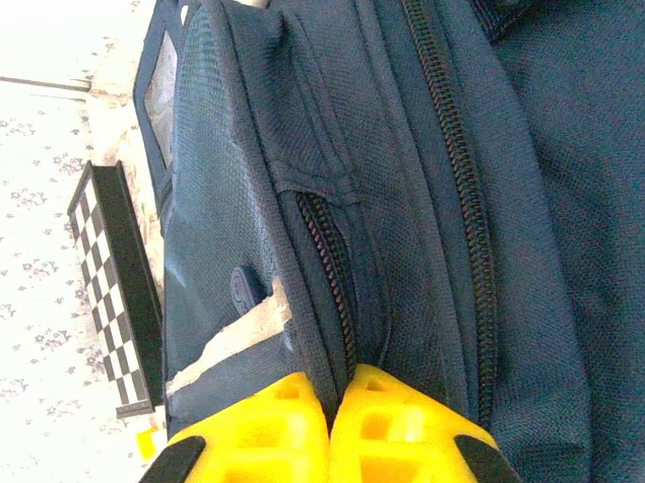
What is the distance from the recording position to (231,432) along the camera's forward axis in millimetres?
65

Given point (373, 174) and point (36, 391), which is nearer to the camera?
point (373, 174)

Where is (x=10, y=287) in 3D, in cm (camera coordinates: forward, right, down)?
(60.9, -48.2, 7.1)

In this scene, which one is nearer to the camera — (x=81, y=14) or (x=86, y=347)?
(x=81, y=14)

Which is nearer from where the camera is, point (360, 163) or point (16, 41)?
point (360, 163)

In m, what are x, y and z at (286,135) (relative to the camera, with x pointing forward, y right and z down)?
(0.090, -0.008, -0.024)

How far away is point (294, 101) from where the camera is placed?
0.096 metres

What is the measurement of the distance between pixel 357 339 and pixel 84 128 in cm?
79.1

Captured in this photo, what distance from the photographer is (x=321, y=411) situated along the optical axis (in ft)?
0.236

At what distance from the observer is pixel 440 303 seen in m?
0.095

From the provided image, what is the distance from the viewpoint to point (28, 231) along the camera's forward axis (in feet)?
2.084

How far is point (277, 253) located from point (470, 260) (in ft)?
0.160

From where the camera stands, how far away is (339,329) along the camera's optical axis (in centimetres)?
8.2

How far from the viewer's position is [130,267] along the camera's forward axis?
0.539 metres

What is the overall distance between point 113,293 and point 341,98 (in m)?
0.553

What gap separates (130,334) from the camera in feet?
1.707

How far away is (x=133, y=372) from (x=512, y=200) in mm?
560
